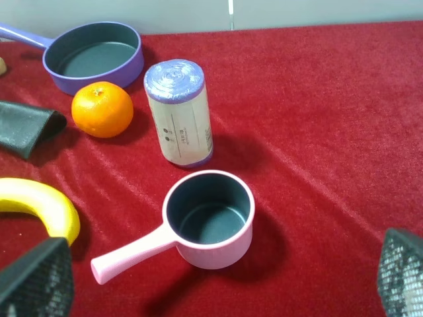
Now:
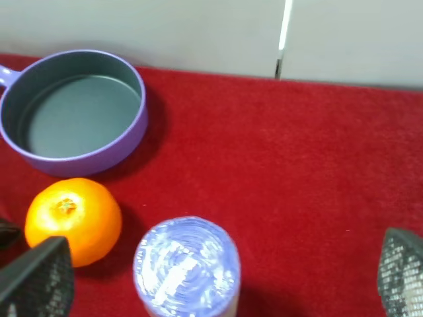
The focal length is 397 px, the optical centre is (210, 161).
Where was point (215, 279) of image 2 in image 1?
[189, 78]
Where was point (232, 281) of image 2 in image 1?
[199, 78]
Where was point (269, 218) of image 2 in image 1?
[232, 101]
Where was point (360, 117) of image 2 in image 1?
[290, 43]
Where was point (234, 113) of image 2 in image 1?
[204, 51]
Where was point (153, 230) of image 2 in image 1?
[152, 66]
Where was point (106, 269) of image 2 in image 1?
[126, 139]
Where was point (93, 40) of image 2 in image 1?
[101, 20]
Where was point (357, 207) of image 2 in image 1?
[290, 88]
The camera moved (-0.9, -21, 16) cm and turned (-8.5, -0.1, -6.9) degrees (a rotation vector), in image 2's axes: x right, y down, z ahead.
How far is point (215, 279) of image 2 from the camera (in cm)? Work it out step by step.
Match in image 1: (189, 78)
Lens distortion: small
Corrected for the turn = (189, 78) rotated by (8.5, 0.1, 6.9) degrees = (203, 12)
Shift in y = 12 - 279 = -267 px
Pixels from centre = 12 - 161 = -149 px
Depth = (focal length * move down - pixels from centre * move ahead) / shift = (397 * (-21) - (-149) * 16) / (-267) = (-8337 - (-2384)) / (-267) = -5953 / (-267) = 22.3 cm
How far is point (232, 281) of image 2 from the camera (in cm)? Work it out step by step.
Match in image 1: (199, 78)
Lens distortion: small
Corrected for the turn = (199, 78) rotated by (8.5, 0.1, 6.9) degrees = (213, 13)
Shift in y = 13 - 281 = -268 px
Pixels from centre = 13 - 161 = -148 px
Depth = (focal length * move down - pixels from centre * move ahead) / shift = (397 * (-21) - (-148) * 16) / (-268) = (-8337 - (-2368)) / (-268) = -5969 / (-268) = 22.3 cm
